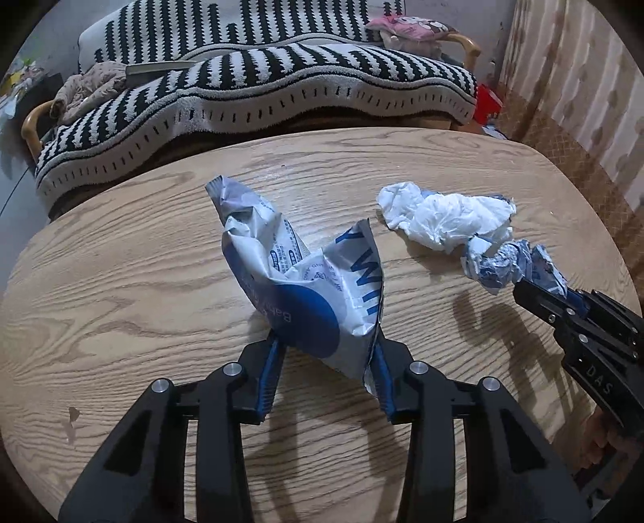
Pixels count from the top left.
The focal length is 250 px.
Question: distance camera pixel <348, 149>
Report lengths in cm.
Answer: 26.9 cm.

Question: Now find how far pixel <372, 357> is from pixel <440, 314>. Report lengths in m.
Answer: 0.095 m.

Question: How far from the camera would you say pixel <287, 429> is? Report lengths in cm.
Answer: 11.7 cm.

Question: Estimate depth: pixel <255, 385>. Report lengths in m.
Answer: 0.072 m.

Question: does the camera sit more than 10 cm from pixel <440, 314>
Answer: Yes.

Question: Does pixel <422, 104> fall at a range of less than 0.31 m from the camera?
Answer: No.

